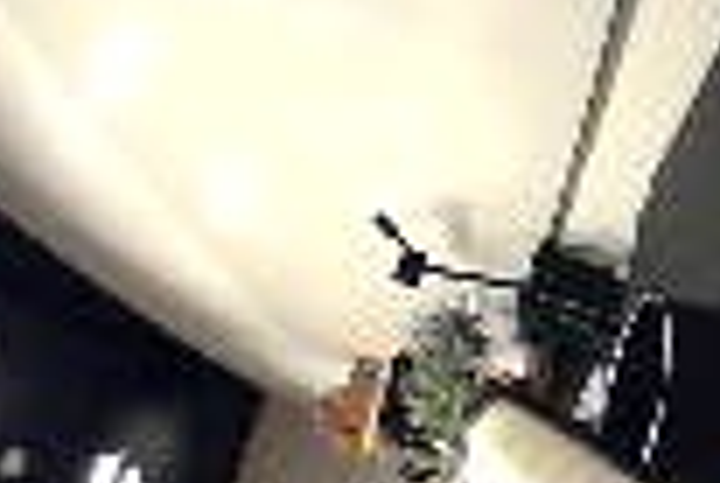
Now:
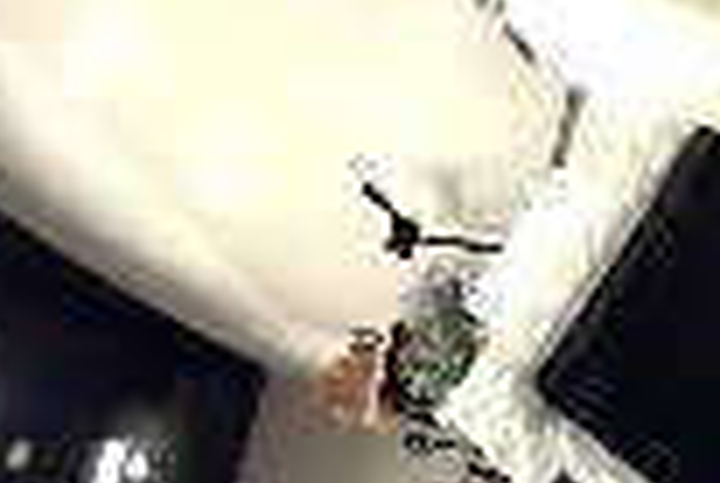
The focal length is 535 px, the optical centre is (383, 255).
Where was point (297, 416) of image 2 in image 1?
[293, 440]
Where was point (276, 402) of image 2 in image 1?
[272, 425]
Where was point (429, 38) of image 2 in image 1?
[445, 71]
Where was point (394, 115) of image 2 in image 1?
[406, 146]
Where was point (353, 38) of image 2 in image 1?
[369, 66]
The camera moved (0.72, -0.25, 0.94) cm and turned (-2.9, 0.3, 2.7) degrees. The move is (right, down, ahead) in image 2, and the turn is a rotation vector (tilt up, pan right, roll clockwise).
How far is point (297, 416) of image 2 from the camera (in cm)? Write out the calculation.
In image 1: (293, 440)
Lens distortion: small
Without the rotation = (293, 440) rotated by (2.9, -0.3, -2.7) degrees = (300, 414)
Parallax in x = 300 − 297 = 3 px, too small to triangulate
Depth by eye ≈ 701.8 cm
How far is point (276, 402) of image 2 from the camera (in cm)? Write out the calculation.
In image 1: (272, 425)
Lens distortion: small
Without the rotation = (272, 425) rotated by (2.9, -0.3, -2.7) degrees = (278, 401)
Parallax in x = 278 − 276 = 2 px, too small to triangulate
Depth by eye ≈ 717.7 cm
